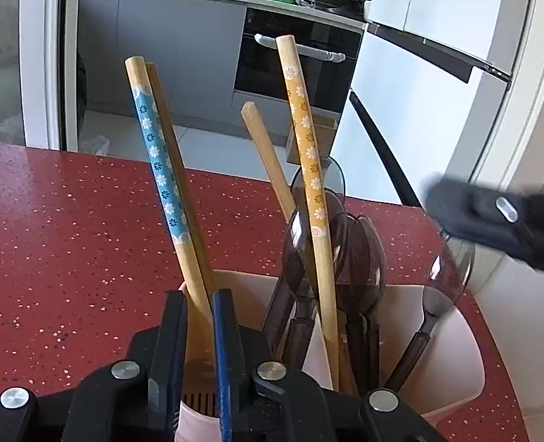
the surface at (372, 379) camera depth (centimeters) ... 18.7
closer: the surface at (95, 278) or the surface at (333, 301) ... surface at (333, 301)
the surface at (262, 356) depth from viewpoint (centimeters) ... 9.0
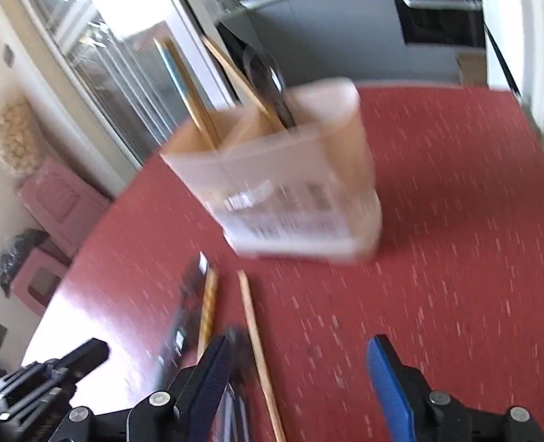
the surface at (234, 214) camera depth (centimeters) ... 24.7
closer: the surface at (295, 85) or the surface at (509, 116) ... surface at (509, 116)
the surface at (438, 425) depth from viewpoint (centimeters) ... 5.4
